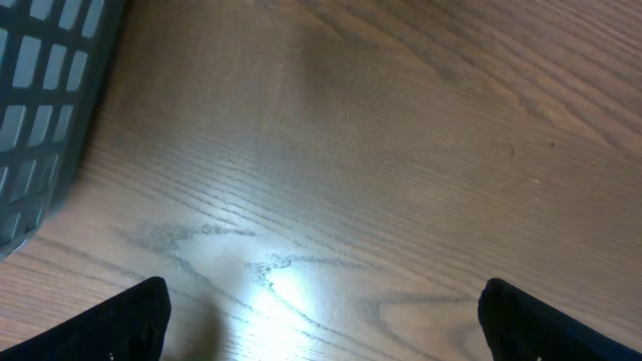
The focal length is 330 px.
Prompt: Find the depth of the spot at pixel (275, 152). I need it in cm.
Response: Estimated at 28.0 centimeters.

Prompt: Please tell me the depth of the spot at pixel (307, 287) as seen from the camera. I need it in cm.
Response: I'd estimate 30.5 centimeters.

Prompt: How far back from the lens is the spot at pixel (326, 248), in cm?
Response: Looks like 29.9 centimeters.

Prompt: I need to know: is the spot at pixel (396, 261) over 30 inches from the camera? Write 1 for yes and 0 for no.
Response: 0

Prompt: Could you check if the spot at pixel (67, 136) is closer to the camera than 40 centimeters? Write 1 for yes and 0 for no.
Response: 1

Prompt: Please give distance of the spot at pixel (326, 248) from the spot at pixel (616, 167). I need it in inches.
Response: I'd say 11.1 inches.

